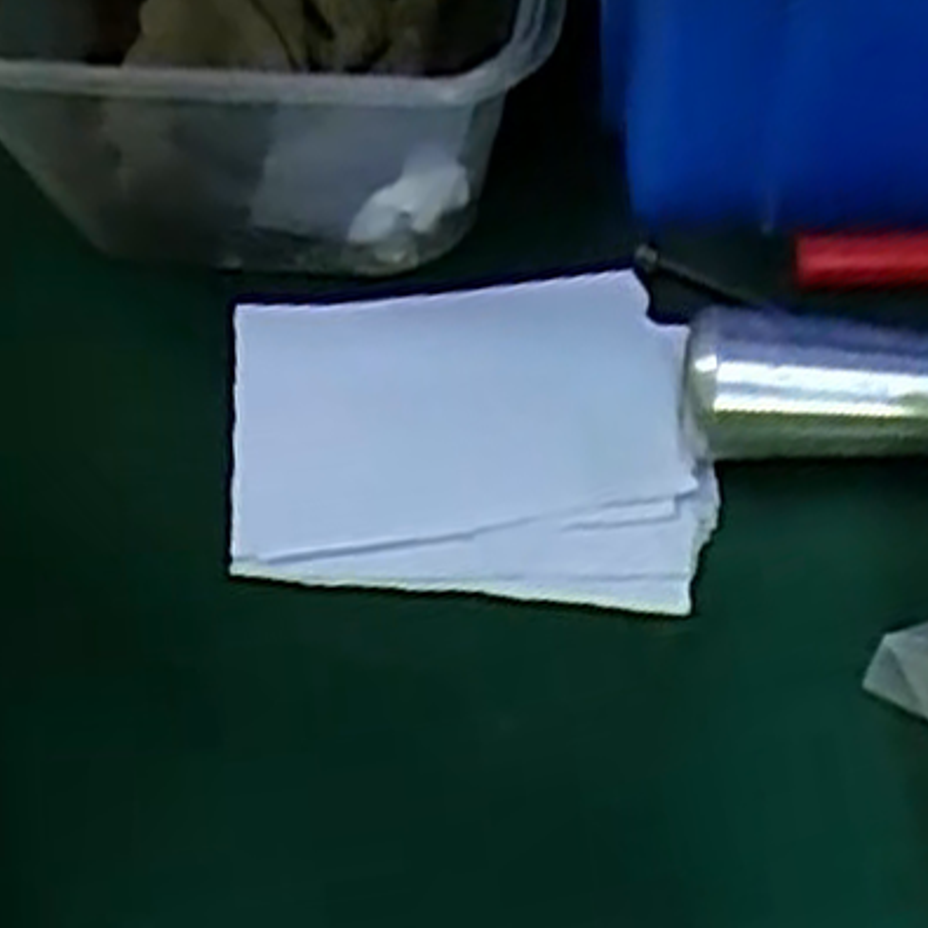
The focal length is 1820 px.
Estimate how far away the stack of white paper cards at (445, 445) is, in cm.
31.0
